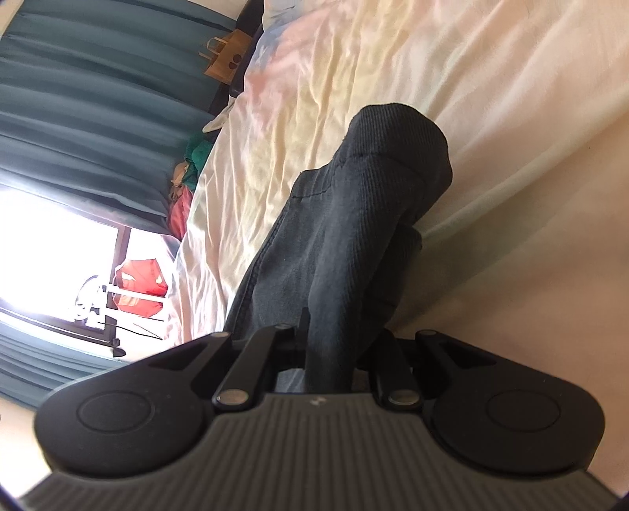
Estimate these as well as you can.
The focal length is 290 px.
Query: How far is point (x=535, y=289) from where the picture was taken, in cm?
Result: about 10.1cm
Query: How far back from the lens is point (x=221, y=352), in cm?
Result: about 8.2cm
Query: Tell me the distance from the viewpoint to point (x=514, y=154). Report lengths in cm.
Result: about 12.1cm
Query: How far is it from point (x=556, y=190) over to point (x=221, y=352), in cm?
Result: about 14.8cm
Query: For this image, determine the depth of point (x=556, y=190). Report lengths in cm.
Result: about 9.9cm
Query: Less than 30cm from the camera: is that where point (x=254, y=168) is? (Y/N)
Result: N
